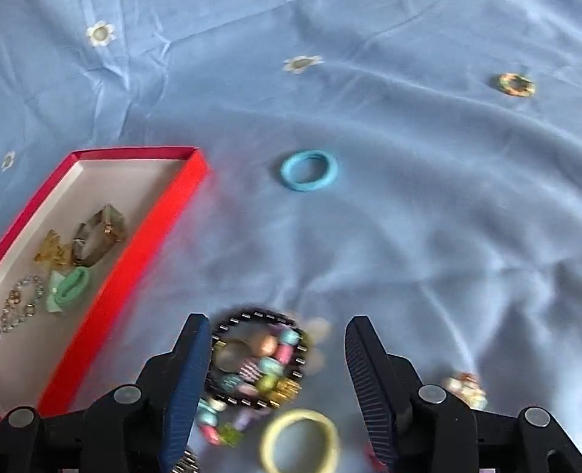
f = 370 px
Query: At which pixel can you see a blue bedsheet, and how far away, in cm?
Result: <449, 236>, 20.3 cm
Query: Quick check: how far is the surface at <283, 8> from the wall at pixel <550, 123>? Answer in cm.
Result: not found
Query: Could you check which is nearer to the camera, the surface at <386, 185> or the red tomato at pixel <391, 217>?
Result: not in the image
